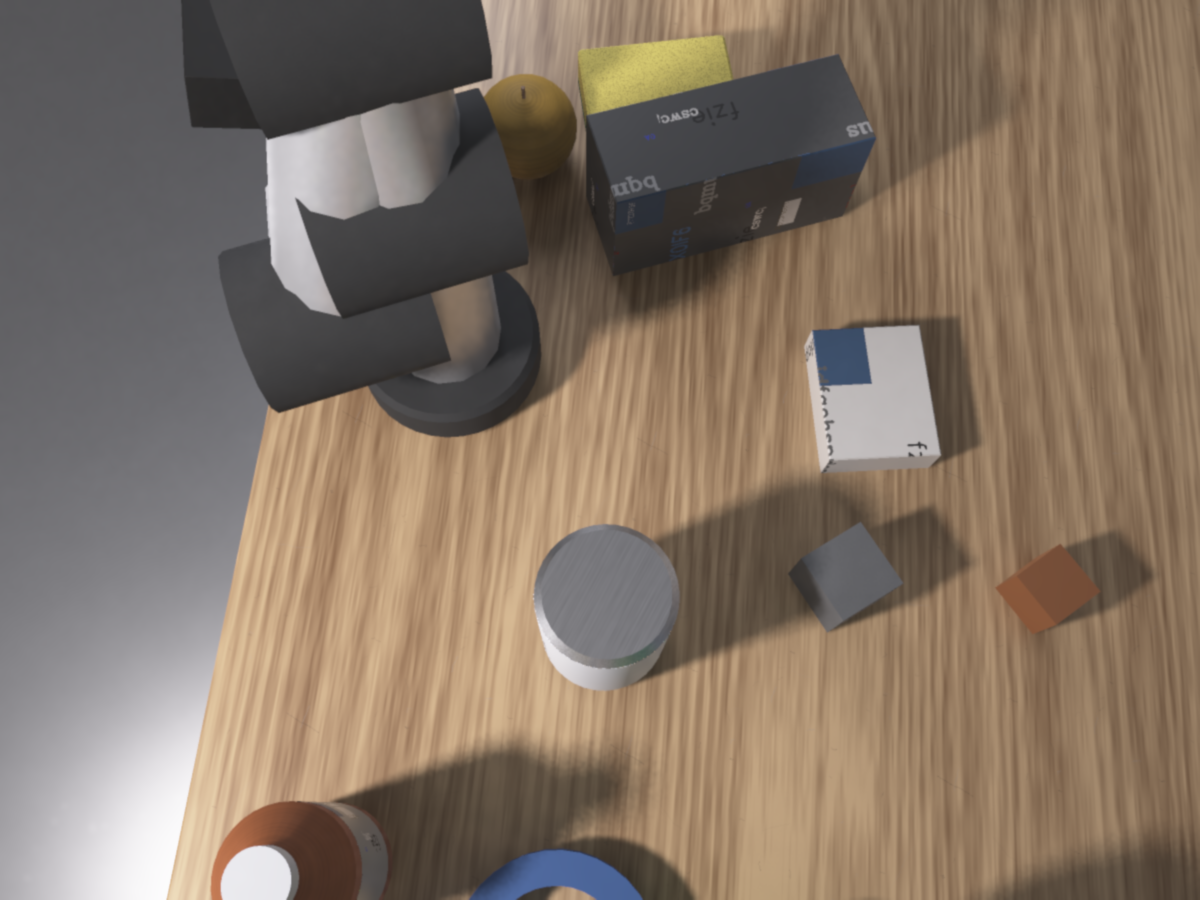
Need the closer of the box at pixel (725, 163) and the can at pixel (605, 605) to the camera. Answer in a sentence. Between the box at pixel (725, 163) and the can at pixel (605, 605), the one more in the foreground is the can.
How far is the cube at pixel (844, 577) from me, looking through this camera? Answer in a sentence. The camera sees the cube at pixel (844, 577) at a depth of 0.606 m.
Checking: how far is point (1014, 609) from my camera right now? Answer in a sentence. Point (1014, 609) is at a depth of 0.642 m.
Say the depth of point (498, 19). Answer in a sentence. The z-distance from the camera to point (498, 19) is 0.781 m.
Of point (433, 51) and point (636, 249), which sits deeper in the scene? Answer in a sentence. In terms of distance to the camera, between point (433, 51) and point (636, 249) the larger belongs to point (636, 249).
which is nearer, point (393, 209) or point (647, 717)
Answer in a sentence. Looking at point (393, 209) and point (647, 717), the camera sits closer to point (393, 209).
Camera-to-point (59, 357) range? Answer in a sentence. In this image, the depth of point (59, 357) is roughly 1.497 m.
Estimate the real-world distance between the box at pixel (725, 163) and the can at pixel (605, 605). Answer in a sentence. In the real scene, the box at pixel (725, 163) and the can at pixel (605, 605) are separated by 0.281 m, point to point.
